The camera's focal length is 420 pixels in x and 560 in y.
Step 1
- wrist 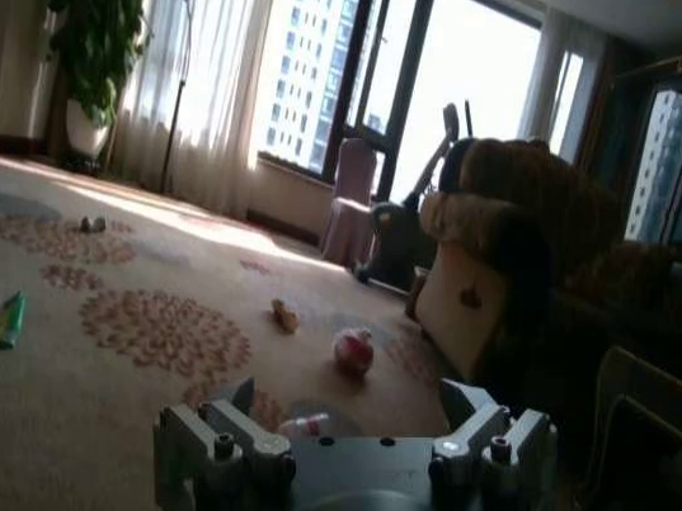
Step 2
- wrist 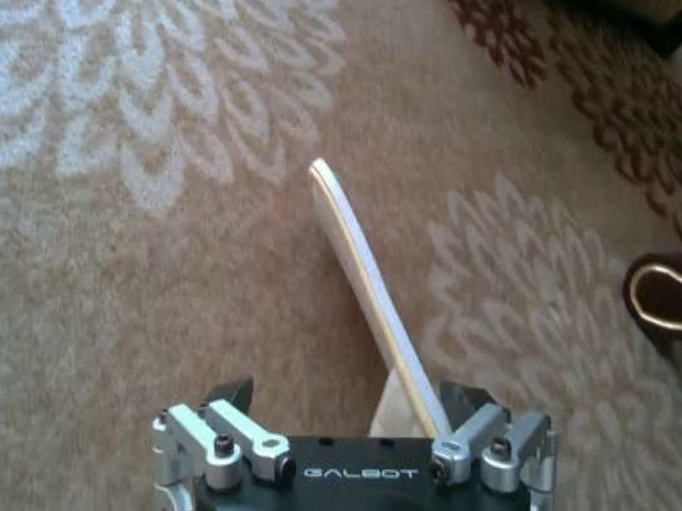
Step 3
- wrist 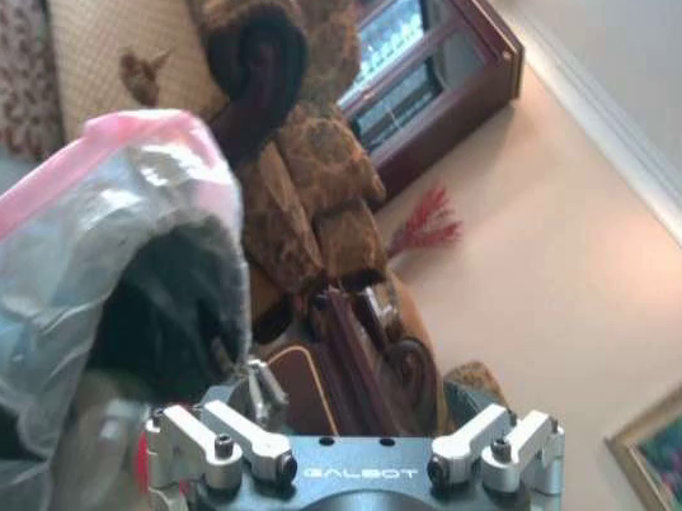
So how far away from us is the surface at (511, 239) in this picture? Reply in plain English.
The surface at (511, 239) lies at roughly 2.59 m from the camera.
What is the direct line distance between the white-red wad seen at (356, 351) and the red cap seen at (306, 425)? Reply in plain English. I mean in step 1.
The 3D distance between the white-red wad seen at (356, 351) and the red cap seen at (306, 425) comes to 0.55 m.
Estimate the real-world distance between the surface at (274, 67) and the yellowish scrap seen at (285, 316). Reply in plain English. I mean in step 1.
A straight line from the surface at (274, 67) to the yellowish scrap seen at (285, 316) would be 2.78 m long.
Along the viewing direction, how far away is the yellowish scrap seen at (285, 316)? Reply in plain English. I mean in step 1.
The z-distance from the camera to the yellowish scrap seen at (285, 316) is 1.78 m.
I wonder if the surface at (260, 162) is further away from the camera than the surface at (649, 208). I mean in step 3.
No.
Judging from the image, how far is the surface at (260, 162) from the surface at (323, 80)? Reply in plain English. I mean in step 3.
The real-world distance between the surface at (260, 162) and the surface at (323, 80) is approximately 0.78 m.
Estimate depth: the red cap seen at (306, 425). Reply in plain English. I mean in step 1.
Along the camera's viewing axis, the red cap seen at (306, 425) is 1.03 m out.
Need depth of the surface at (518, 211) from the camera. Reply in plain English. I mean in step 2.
The surface at (518, 211) is at a depth of 0.47 m.
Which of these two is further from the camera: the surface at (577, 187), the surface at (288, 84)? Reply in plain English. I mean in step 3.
From the camera's viewpoint, the farther of the surface at (577, 187) and the surface at (288, 84) is the surface at (577, 187).
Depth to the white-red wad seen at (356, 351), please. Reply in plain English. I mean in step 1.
The camera is separated from the white-red wad seen at (356, 351) by 1.57 m.
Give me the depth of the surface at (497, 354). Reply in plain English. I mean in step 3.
Measured from the camera, the surface at (497, 354) is 2.26 m away.
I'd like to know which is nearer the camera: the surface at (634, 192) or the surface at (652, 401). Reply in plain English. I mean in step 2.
For the surface at (634, 192) versus the surface at (652, 401), closer to the camera is the surface at (652, 401).
